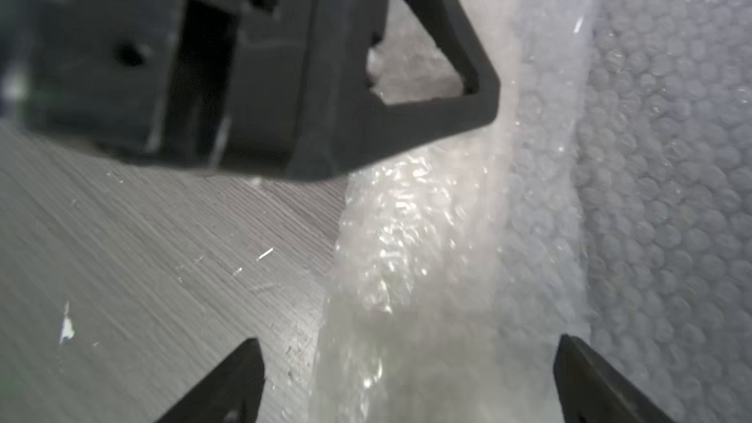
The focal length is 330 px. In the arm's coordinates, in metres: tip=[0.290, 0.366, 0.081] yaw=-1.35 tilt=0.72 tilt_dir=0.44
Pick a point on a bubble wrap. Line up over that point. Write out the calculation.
Bubble wrap: at (735, 179)
Where the gripper would land: (445, 315)
Gap right in the picture ≈ 0.125 m
Gap up in the picture ≈ 0.056 m
Picture right, in the arm's axes = (cos(yaw), sin(yaw)) = (cos(-1.35), sin(-1.35)) = (0.219, -0.976)
Picture up, in the arm's axes = (-sin(yaw), cos(yaw)) = (0.976, 0.219)
Move = gap right * picture right + gap up * picture up = 0.125 * (0.219, -0.976) + 0.056 * (0.976, 0.219) = (0.082, -0.110) m
Goal = tip + move = (0.290, 0.366) + (0.082, -0.110) = (0.372, 0.256) m
Length of the move = sqrt(0.082^2 + (-0.110)^2) = 0.137 m
Lined up to begin with (within 0.02 m)? 0.137 >= 0.02, so no
